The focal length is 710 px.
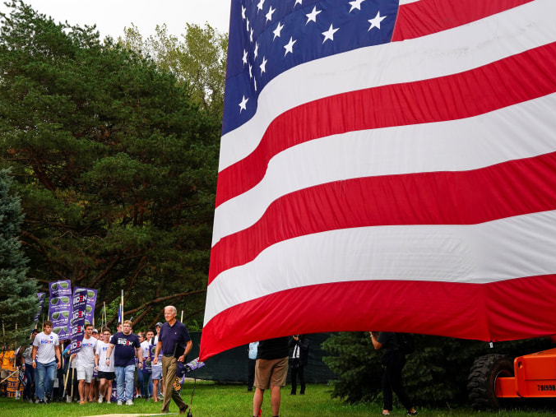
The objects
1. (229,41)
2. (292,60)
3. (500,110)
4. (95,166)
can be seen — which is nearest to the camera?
(500,110)

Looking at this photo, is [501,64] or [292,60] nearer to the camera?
[501,64]

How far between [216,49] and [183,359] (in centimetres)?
3206

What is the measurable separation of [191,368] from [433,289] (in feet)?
17.6

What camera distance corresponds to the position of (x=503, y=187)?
5540 millimetres

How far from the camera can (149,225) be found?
2880cm

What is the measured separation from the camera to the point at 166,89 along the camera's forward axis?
99.9 ft

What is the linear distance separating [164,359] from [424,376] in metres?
4.65

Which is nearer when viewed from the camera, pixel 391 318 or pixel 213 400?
pixel 391 318

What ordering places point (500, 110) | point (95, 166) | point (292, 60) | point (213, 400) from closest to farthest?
1. point (500, 110)
2. point (292, 60)
3. point (213, 400)
4. point (95, 166)

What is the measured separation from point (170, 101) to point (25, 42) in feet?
24.0

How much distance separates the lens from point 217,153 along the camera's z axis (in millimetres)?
30055

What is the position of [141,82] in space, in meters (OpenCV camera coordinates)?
(-5.75, -5.31, 29.84)

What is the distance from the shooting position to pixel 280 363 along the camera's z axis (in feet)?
30.5

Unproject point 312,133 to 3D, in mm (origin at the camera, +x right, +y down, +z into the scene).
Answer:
(323, -708, 6703)

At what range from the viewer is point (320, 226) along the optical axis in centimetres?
648

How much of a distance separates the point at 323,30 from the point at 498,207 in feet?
8.01

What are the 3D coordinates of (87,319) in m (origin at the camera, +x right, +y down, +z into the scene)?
(-5.69, 3.32, 21.09)

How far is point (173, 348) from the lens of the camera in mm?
12671

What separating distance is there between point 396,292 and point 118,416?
27.2 feet

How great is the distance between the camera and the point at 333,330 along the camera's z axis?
6122 mm

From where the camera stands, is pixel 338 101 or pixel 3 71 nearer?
pixel 338 101

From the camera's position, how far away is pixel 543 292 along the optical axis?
5304 millimetres
